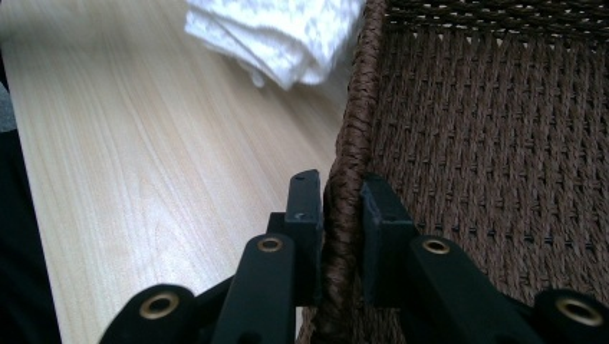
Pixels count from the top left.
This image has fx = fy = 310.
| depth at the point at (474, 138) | 22.4 cm |
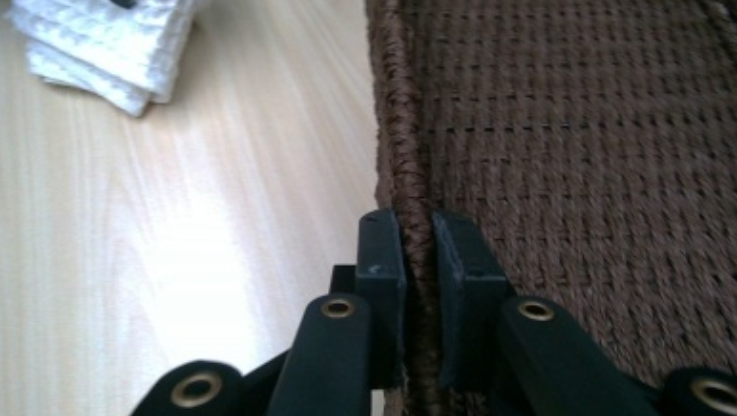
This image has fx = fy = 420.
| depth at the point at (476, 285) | 7.4 cm |
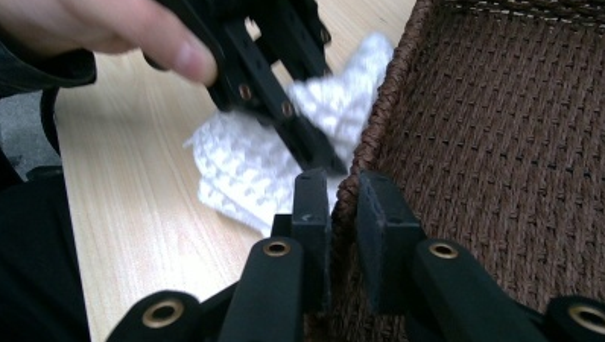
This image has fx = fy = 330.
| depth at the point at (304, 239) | 7.5 cm |
